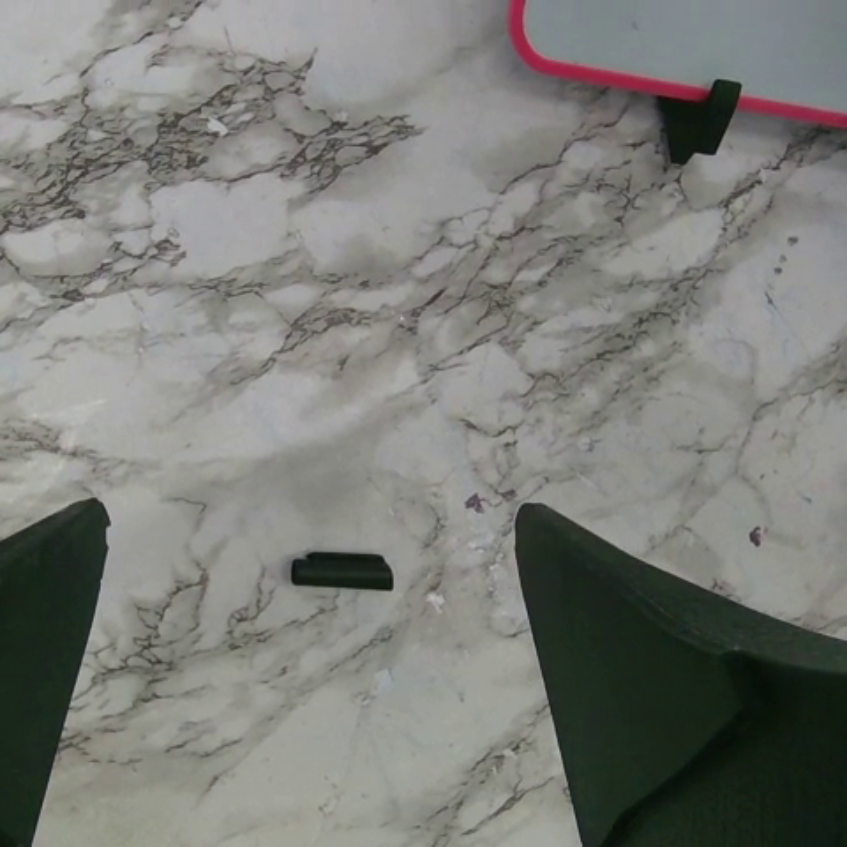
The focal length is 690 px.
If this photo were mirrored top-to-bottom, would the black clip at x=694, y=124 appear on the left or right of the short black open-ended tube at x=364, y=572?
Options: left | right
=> right
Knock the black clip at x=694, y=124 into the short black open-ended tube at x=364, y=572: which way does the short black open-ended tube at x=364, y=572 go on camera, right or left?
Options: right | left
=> left
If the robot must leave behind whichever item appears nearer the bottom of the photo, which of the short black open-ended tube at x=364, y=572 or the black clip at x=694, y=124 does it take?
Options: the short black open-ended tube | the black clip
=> the black clip
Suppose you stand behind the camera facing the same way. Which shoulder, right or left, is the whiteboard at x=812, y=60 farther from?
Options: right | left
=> left
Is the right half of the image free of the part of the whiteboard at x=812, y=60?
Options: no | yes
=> no
